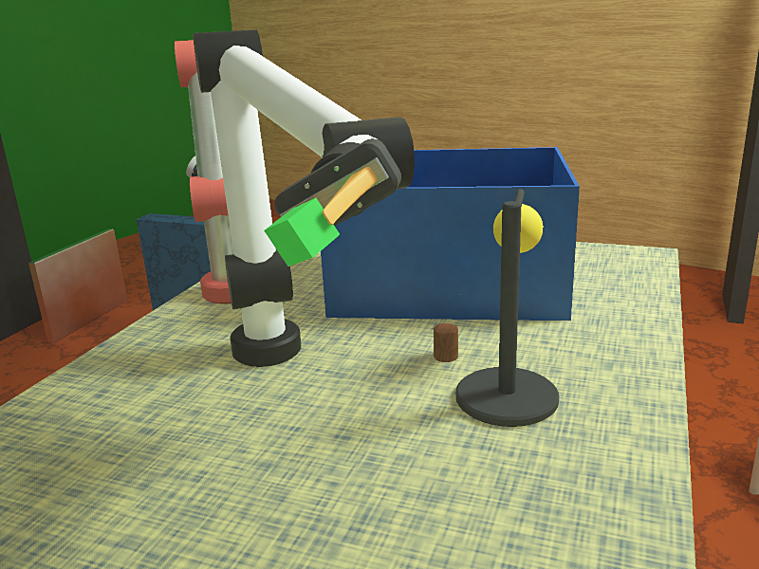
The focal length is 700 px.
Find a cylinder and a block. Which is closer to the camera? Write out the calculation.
Cylinder: at (446, 342), depth: about 99.5 cm
Block: at (302, 232), depth: about 53.5 cm
Depths: 53.5 < 99.5
Closer to the camera: block
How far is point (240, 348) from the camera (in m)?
1.01
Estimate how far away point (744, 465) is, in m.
2.18
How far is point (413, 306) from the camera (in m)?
1.14
